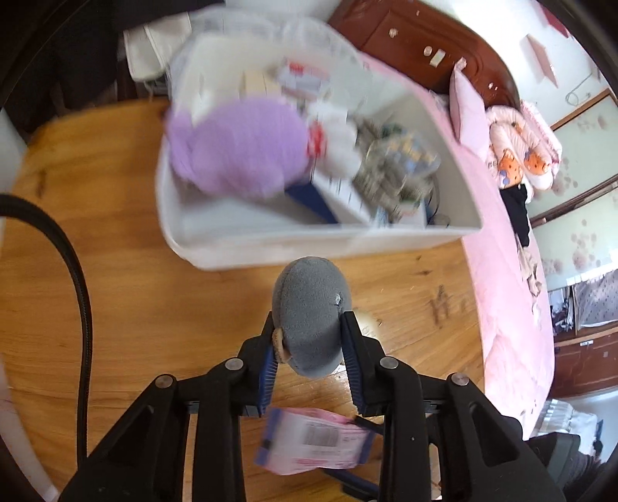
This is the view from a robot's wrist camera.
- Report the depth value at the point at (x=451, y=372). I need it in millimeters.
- Roughly 262 millimeters.
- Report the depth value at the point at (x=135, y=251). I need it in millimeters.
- Roughly 161 millimeters.
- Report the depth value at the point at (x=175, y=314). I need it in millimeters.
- Roughly 164 millimeters.
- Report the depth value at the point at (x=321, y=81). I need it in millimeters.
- Roughly 235 millimeters.
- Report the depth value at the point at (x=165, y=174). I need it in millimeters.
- Roughly 112 millimeters.
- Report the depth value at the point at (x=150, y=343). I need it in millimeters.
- Roughly 148 millimeters.
